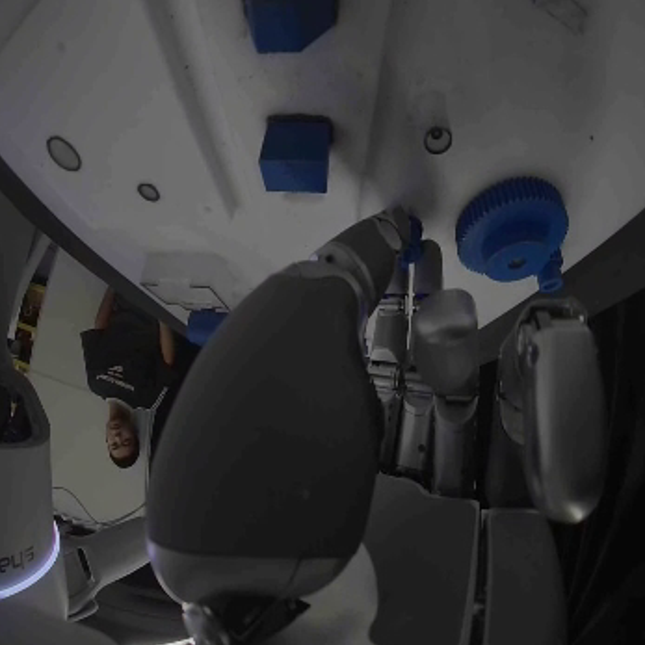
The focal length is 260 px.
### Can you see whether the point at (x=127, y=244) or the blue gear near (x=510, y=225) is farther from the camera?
the point at (x=127, y=244)

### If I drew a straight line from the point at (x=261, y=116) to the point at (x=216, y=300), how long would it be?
0.141 m

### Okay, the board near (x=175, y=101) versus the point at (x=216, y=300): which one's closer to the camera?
the board near (x=175, y=101)

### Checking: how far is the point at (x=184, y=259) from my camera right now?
0.172 m

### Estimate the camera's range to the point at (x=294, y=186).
0.079 m

